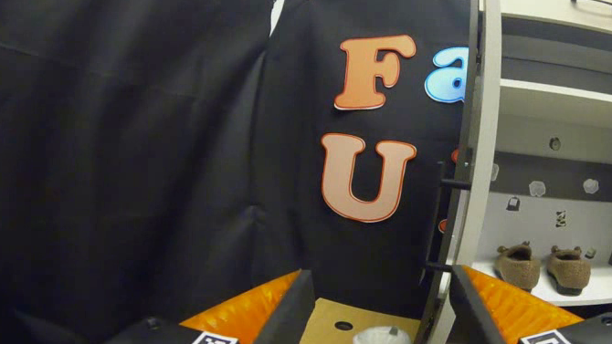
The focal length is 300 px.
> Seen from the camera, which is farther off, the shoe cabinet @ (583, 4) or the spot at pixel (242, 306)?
My answer is the shoe cabinet @ (583, 4).
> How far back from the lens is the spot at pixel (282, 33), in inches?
Around 43.6 in.
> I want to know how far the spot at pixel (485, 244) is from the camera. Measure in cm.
Around 65.9 cm.
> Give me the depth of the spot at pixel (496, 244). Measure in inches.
It's about 25.3 in away.
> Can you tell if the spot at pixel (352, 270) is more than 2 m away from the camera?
No
